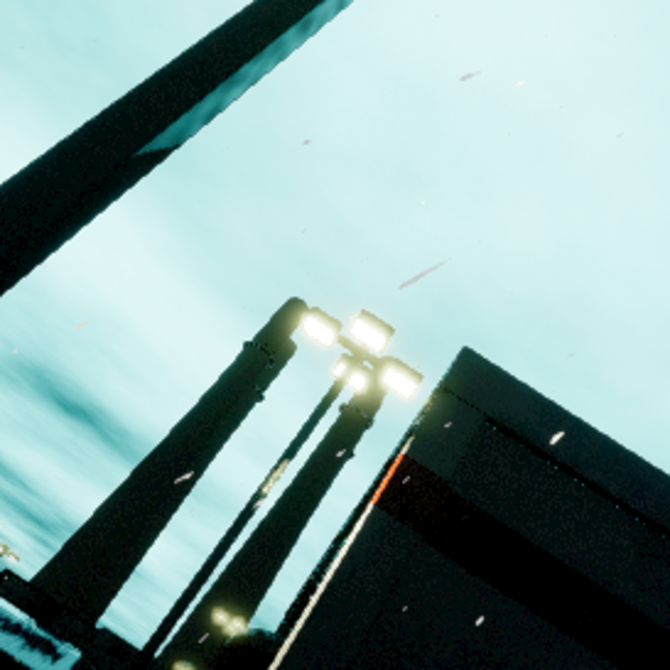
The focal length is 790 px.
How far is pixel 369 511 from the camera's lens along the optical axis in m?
13.6

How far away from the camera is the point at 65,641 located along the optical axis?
79.5 meters

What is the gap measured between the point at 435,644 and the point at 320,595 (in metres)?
1.98

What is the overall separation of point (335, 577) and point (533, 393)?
4841mm

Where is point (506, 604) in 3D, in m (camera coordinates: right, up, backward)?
(2.93, -4.37, -13.43)

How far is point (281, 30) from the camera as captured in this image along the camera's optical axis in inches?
114

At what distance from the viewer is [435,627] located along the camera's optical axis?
13.1 metres

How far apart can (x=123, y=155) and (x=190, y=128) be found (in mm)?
317

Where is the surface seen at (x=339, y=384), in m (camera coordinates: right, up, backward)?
(0.21, -0.81, -14.68)

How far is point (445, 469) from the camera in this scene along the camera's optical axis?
14.1 metres

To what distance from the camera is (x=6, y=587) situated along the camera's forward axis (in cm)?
8155

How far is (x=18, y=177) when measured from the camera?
2.45 m

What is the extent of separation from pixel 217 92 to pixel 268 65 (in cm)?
32

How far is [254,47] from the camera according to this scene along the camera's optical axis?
2.83 metres

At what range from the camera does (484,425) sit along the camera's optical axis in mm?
14758

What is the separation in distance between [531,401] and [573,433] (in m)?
0.98

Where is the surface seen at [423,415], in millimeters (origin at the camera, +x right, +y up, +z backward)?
(1726, -1433, -14791)
